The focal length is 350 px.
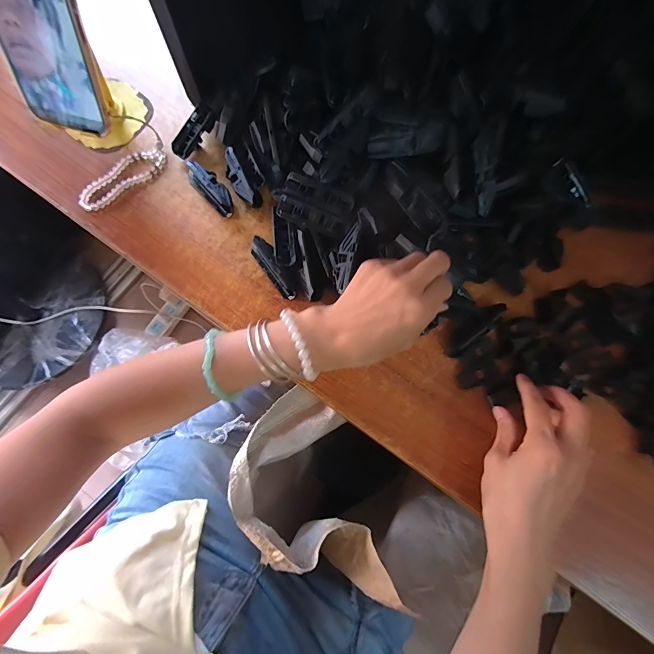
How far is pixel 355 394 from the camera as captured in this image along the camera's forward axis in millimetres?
341

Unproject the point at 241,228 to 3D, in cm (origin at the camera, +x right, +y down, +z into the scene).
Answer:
(-9.2, -10.6, 38.1)

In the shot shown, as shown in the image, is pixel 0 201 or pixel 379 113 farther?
pixel 0 201

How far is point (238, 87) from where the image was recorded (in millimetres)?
369

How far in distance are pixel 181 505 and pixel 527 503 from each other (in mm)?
347

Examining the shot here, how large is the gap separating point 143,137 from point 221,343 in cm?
29.1

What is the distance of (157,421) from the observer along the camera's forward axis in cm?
28.2

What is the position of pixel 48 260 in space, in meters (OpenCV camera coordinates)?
(-0.722, -0.173, 0.920)

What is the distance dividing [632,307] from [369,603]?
1.382ft

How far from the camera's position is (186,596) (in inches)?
12.08

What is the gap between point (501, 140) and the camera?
343 millimetres

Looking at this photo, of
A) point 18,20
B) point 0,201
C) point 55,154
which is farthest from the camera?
point 0,201

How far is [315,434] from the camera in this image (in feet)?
1.359

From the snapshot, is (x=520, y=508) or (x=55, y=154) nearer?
(x=520, y=508)

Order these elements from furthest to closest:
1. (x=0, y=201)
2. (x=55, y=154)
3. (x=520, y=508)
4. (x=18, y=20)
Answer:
(x=0, y=201), (x=55, y=154), (x=18, y=20), (x=520, y=508)

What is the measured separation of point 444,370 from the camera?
347mm

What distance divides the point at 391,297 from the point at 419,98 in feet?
0.684

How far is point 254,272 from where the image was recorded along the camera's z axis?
369 millimetres

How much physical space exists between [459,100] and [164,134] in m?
0.316

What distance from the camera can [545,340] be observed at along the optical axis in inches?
13.78

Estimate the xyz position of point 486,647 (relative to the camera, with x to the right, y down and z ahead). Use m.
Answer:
(0.112, 0.226, 0.250)

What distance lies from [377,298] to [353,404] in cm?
12.2

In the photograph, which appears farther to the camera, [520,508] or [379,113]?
[379,113]
